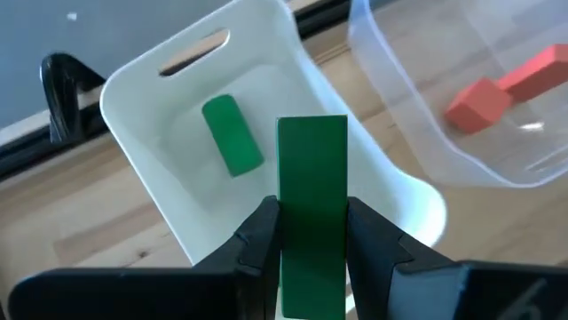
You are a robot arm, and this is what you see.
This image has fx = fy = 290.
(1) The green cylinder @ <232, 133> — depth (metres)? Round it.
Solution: 0.24 metres.
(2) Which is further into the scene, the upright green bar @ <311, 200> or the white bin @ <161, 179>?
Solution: The white bin.
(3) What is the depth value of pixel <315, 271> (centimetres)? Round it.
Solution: 9 centimetres.
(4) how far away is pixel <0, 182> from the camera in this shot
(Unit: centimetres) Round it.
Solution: 25 centimetres.
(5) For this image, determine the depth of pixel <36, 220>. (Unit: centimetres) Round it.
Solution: 24 centimetres.
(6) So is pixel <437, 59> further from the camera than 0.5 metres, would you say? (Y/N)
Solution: N.
